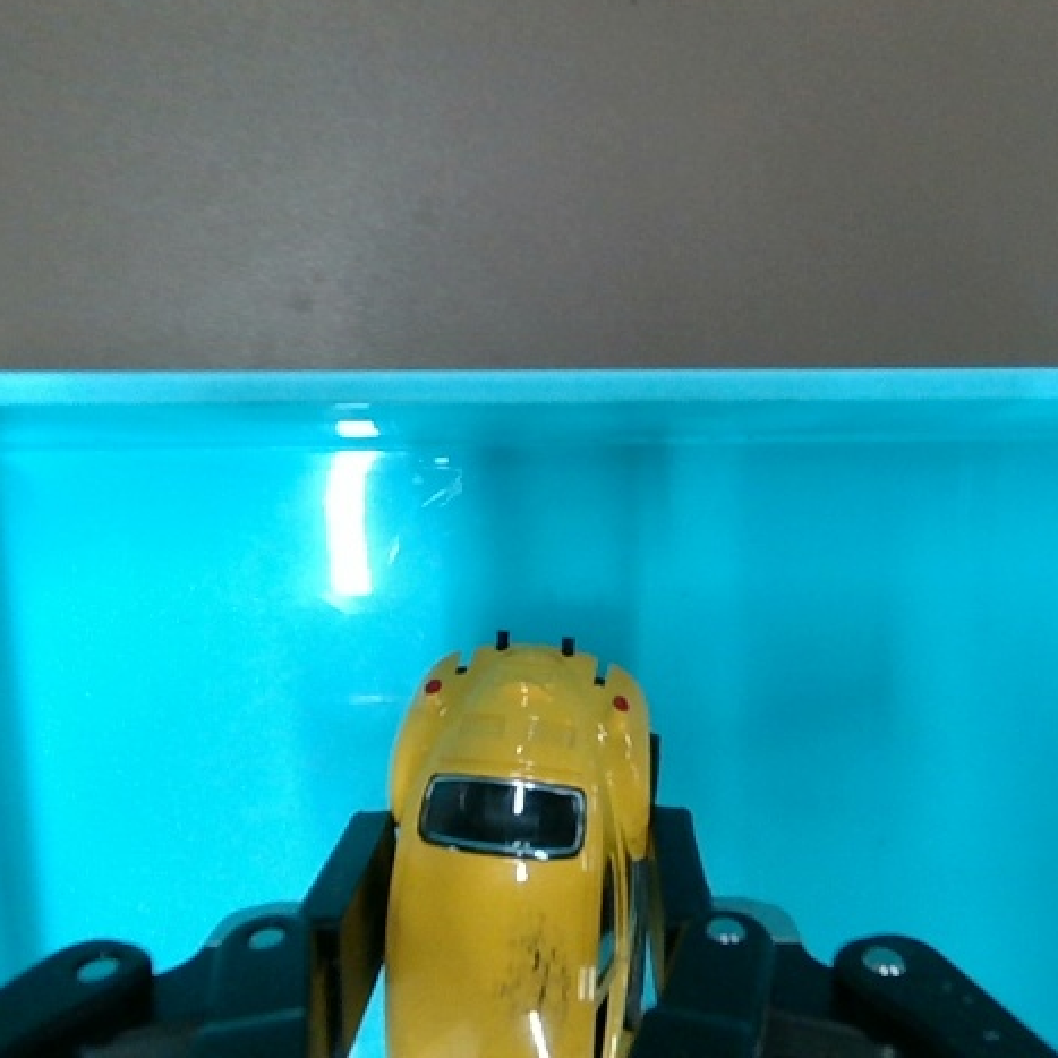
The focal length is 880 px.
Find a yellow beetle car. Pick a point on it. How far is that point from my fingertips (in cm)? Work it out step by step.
Where the fingertips would meet: pixel (518, 856), depth ≈ 16.4 cm
Yellow beetle car: pixel (524, 751), depth ≈ 14.5 cm
Forward = object depth - fingertip depth = 14.5 - 16.4 = -1.9 cm
Right of the fingertips ≈ 0.2 cm
Down from the fingertips ≈ -2.5 cm
Distance = √(forward² + right² + down²) = √((-1.9)² + 0.2² + (-2.5)²) = 3.1 cm
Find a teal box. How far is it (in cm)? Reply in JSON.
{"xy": [952, 626], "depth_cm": 21.5}
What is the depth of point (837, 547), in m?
0.210
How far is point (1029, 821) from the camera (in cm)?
22.5
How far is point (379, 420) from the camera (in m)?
0.159
